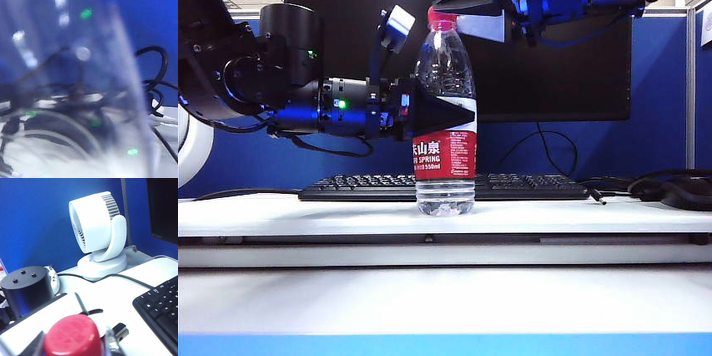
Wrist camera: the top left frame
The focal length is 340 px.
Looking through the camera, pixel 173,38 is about 19.8 in away.
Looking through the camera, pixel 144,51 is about 19.8 in away.
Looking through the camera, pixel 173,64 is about 20.2 in away.
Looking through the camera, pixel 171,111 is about 20.0 in away.
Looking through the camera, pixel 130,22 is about 20.1 in away.
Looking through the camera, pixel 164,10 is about 19.4 in away.
